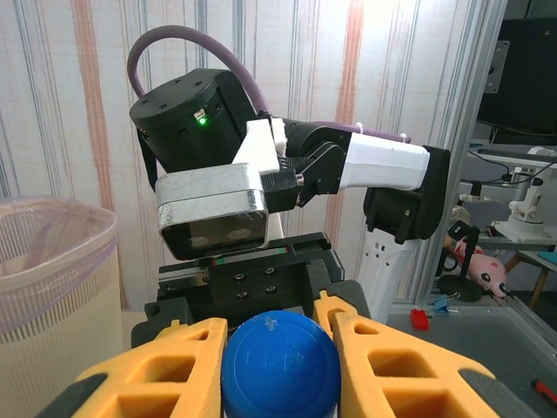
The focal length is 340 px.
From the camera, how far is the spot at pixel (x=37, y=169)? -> 741 mm or so.
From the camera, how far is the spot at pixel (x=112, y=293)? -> 566 mm or so.
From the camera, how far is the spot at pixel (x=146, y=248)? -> 820 mm or so.
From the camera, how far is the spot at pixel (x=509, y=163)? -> 854 mm or so.
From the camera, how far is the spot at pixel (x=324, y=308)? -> 160 mm or so.
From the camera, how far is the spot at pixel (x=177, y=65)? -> 679 mm or so.
